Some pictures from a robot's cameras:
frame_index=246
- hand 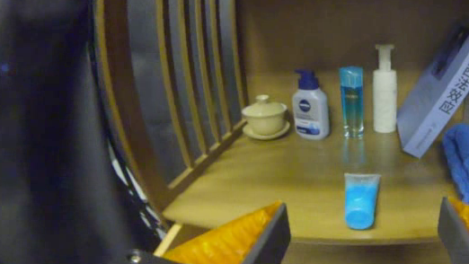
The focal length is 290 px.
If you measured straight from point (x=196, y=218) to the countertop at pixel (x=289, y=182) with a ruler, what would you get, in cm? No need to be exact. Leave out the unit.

14

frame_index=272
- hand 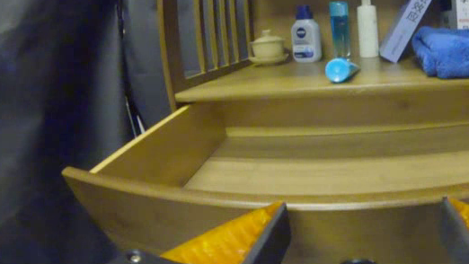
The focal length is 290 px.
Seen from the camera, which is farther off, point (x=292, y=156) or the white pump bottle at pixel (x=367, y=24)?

white pump bottle at pixel (x=367, y=24)

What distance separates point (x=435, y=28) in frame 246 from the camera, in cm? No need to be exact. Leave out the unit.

42

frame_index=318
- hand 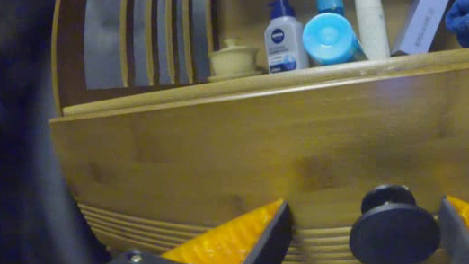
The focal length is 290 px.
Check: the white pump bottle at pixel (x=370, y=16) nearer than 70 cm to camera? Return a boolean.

True

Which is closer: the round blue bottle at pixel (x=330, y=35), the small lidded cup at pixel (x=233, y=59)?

round blue bottle

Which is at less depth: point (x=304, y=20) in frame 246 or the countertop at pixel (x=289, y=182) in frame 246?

countertop at pixel (x=289, y=182) in frame 246

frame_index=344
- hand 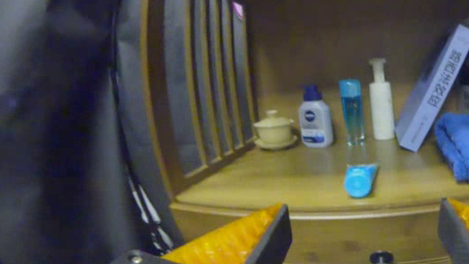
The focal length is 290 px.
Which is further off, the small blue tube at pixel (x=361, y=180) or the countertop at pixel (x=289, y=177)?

countertop

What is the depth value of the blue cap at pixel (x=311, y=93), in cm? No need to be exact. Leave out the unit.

55

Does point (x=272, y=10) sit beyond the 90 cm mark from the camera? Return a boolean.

False

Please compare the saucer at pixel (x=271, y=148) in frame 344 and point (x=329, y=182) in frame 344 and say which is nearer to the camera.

point (x=329, y=182) in frame 344

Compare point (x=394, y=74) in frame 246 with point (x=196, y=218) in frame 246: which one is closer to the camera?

point (x=196, y=218) in frame 246

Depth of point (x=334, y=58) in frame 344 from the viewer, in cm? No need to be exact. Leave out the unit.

59

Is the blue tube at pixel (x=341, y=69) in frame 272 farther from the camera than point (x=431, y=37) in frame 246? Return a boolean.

False

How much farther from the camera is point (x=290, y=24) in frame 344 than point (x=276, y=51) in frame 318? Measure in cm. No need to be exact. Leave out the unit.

20

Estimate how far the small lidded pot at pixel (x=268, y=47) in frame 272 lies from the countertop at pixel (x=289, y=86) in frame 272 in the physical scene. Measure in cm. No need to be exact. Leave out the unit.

25

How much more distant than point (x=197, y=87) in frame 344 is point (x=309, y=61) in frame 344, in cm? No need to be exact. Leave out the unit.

15

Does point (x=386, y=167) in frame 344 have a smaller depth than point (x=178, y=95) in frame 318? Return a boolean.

False

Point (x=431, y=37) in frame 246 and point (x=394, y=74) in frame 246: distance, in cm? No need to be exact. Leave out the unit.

12

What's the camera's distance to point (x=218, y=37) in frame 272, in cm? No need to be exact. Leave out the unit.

55

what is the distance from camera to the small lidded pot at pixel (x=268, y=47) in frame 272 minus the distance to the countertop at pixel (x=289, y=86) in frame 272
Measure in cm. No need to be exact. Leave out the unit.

21

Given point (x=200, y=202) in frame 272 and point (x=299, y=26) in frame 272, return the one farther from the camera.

point (x=299, y=26) in frame 272

